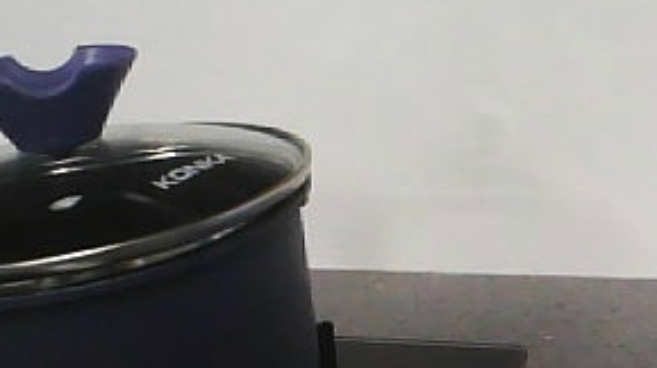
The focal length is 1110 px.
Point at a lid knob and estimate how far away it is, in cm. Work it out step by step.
Position in the image: (48, 112)
Opposite edges: (42, 71), (53, 155)
Apparent size = sqrt((53 - 42)^2 + (155 - 71)^2) = 85 px
True size ≈ 3.0 cm
Depth = focal length * true size / apparent size = 1110 * 3.0 / 85 = 39.2 cm
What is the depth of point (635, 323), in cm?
61.4
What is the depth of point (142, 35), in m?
0.665
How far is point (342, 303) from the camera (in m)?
0.656
